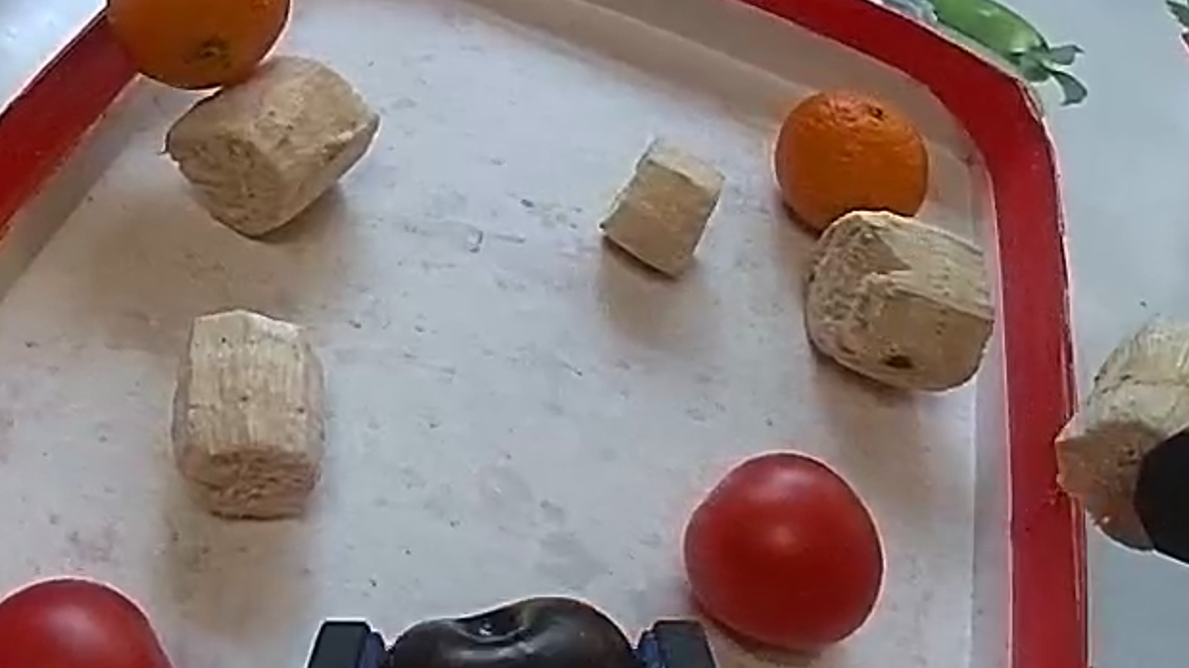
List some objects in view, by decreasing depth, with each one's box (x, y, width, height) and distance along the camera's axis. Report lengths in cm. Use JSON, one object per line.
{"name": "orange fruit", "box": [774, 90, 156, 140], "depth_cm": 25.4}
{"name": "red tomato", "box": [684, 453, 200, 198], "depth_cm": 18.3}

